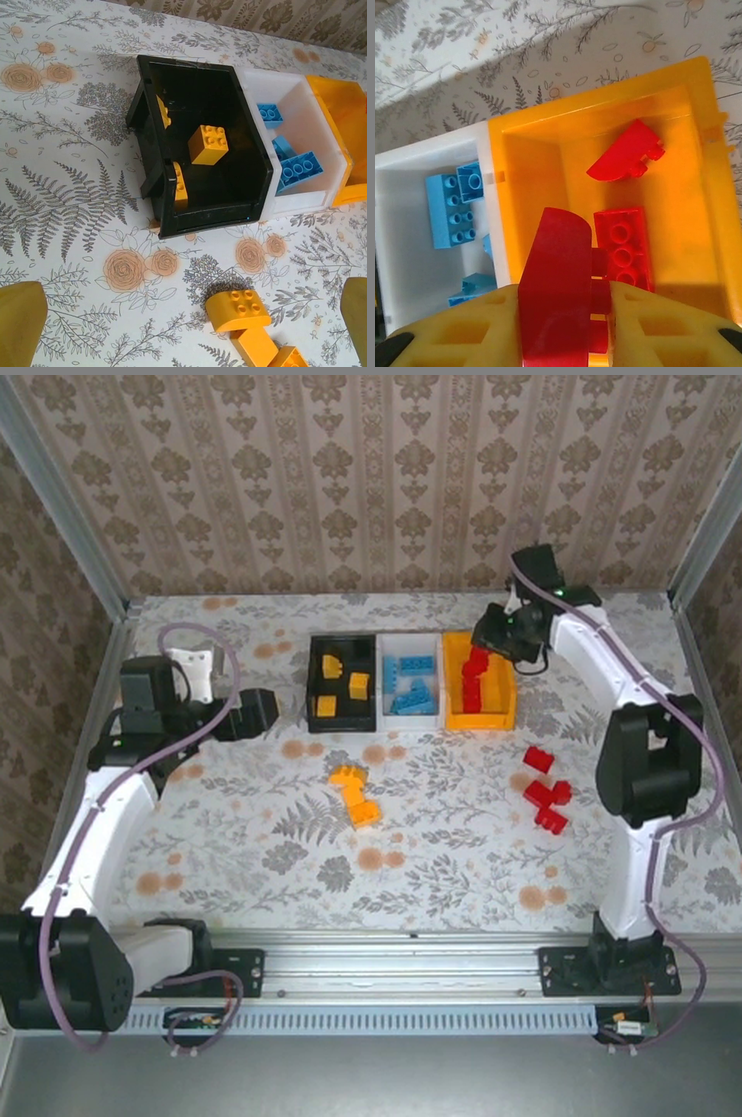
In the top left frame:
farther target (the white bin @ (296, 92), the point at (269, 280)) ... The white bin @ (296, 92).
real distance the white bin @ (296, 92) to the black bin @ (193, 96) ... 6.0 inches.
straight-line distance the point at (269, 280) to the point at (73, 96) ... 12.3 inches.
